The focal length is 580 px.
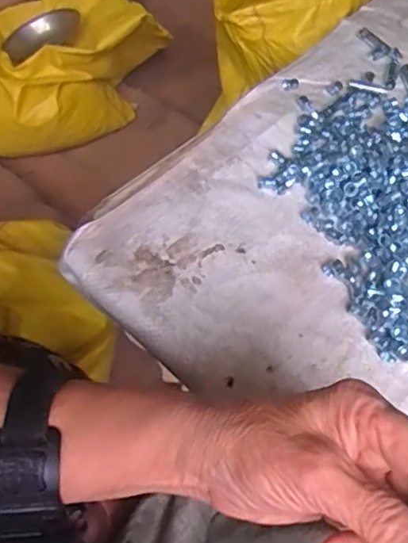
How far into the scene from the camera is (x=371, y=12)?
650mm

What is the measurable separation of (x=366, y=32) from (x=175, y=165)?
279 mm

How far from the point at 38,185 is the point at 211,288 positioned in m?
0.873

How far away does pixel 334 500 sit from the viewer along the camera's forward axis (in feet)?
0.809

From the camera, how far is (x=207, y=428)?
0.279 meters

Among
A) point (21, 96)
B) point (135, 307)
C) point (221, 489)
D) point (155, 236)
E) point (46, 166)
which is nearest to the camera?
point (221, 489)

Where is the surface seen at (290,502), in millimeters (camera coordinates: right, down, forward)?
(37, 99, 255)

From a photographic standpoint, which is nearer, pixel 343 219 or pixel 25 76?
pixel 343 219

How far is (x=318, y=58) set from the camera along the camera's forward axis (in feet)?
1.991

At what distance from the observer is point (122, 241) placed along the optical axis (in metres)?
0.463

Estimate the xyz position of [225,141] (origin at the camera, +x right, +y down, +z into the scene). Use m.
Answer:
(0.020, -0.119, 0.529)

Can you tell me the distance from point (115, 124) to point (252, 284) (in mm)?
900

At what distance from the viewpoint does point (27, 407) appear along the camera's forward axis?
29.1cm

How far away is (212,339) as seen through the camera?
1.366 ft

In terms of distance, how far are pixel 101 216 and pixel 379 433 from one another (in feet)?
0.959

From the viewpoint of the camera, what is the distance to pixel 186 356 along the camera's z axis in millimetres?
409

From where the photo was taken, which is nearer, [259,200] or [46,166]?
[259,200]

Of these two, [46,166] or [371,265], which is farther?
[46,166]

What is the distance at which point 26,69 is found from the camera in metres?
1.102

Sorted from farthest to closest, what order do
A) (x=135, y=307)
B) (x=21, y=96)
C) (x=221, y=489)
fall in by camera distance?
(x=21, y=96) → (x=135, y=307) → (x=221, y=489)

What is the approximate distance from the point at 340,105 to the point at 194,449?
1.288 ft

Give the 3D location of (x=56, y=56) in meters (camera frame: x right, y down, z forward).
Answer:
(-0.280, -0.410, 1.098)

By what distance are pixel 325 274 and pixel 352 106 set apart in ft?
0.646
